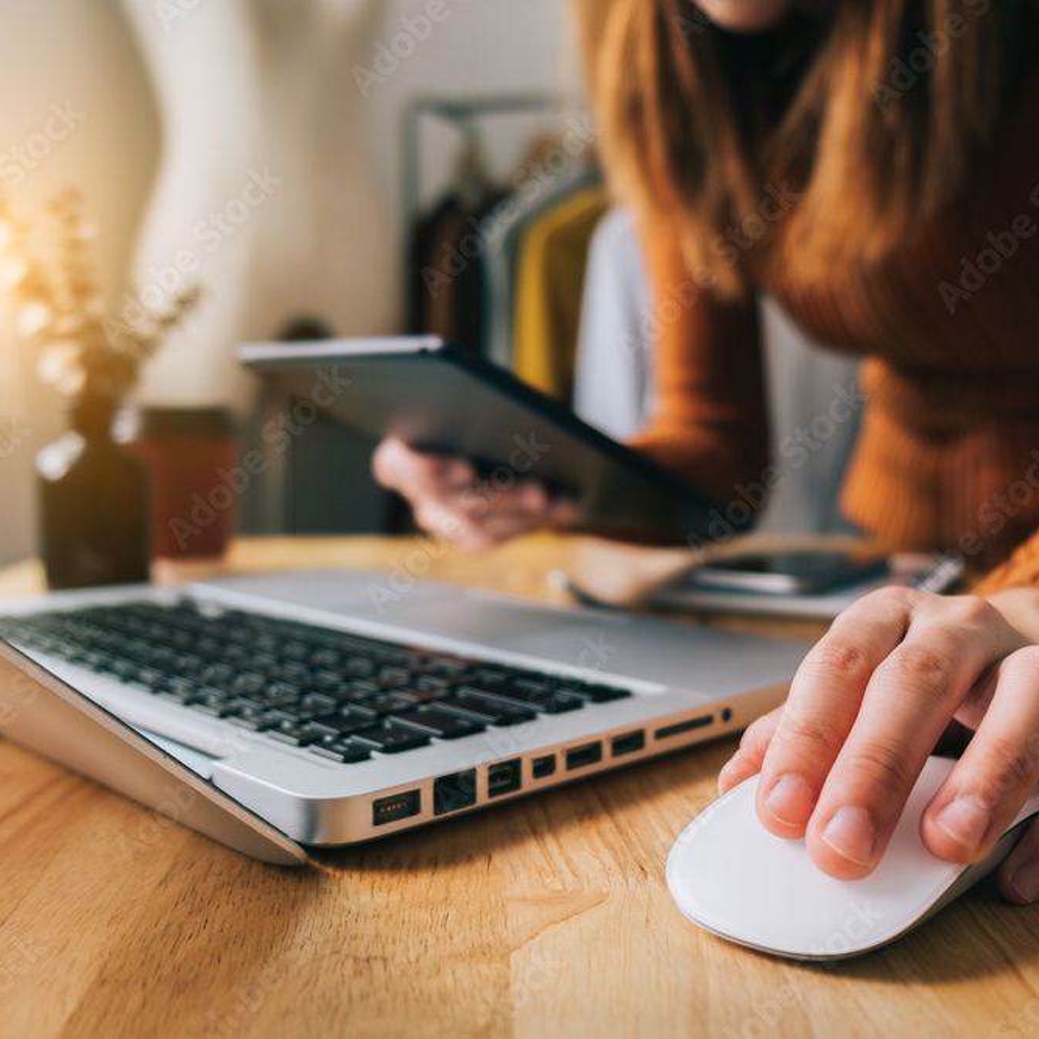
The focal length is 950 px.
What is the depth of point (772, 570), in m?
0.832
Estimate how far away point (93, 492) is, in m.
0.872
